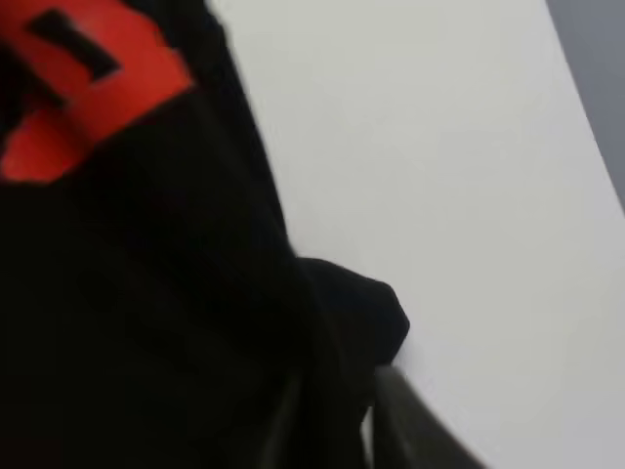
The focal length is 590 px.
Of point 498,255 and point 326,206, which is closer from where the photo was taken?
point 326,206

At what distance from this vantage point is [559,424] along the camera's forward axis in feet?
1.105

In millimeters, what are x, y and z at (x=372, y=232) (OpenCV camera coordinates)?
(27, -3, 260)

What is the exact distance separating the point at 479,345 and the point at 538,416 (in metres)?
0.066

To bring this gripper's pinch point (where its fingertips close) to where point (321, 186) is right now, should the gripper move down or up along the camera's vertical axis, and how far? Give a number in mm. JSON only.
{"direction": "up", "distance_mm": 53}

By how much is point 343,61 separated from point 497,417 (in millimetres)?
186

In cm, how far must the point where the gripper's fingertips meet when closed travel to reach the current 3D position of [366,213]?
14.6

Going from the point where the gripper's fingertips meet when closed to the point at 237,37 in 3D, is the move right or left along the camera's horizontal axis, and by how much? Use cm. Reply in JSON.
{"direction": "left", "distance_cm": 3.2}

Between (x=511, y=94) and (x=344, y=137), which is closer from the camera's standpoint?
(x=344, y=137)

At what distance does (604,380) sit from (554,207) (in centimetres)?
11.6

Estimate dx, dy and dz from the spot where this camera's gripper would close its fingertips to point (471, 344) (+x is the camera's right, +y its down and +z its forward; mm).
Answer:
(76, 22, 176)

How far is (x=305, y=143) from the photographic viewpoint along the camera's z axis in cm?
24.0

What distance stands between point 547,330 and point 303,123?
0.189 meters

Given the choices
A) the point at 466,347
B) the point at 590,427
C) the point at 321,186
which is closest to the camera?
the point at 321,186

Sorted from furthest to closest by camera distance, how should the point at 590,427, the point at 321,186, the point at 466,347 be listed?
the point at 590,427, the point at 466,347, the point at 321,186

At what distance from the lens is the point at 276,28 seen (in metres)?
0.231

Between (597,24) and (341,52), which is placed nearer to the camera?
(341,52)

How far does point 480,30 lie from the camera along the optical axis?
0.960 ft

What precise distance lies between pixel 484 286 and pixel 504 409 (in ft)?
0.695

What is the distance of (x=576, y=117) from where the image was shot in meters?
0.339

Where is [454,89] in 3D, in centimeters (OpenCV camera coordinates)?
(6.9, -7.2, 28.4)

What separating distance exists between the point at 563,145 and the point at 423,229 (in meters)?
0.115

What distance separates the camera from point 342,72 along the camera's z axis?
24.9 cm

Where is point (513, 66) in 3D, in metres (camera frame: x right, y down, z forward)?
(0.104, -0.089, 0.306)

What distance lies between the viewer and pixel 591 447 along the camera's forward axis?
1.163 feet

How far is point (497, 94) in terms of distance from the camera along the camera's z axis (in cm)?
30.0

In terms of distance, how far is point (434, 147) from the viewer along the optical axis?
0.913 ft
